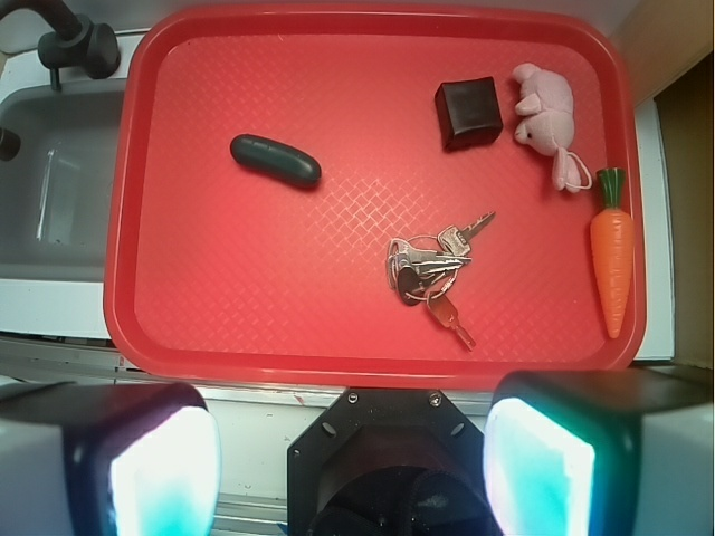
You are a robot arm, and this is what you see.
The red tray at <225, 323> is how far from the camera in centimeters? Maybe 28.7 centimeters.
How far is the black box at <469, 111> to the pink plush at <544, 106> in centimeters? Approximately 5.6 centimeters.
I want to know how far the black box at <469, 111> is from the camera. I need it in centimeters. 27.4 centimeters from the camera.
Depth estimate for the toy carrot at <612, 252>, please. I need it in centimeters. The toy carrot at <612, 252> sits about 26.2 centimeters away.
Distance of the dark blue-grey capsule at <276, 161> from the lens in centimeters? 28.3 centimeters or so.
Camera-wise, the pink plush at <544, 106> or the grey sink at <55, 189>, which is closer? Closer: the pink plush
